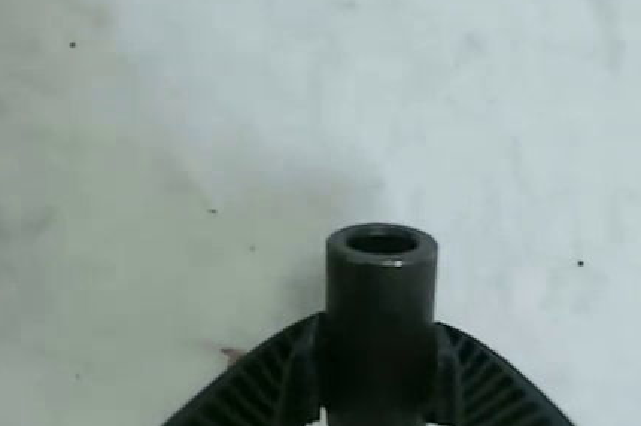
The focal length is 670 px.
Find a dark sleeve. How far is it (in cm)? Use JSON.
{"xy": [379, 309], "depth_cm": 11.0}
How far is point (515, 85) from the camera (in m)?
0.13
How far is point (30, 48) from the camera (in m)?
0.13
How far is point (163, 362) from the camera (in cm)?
14.1
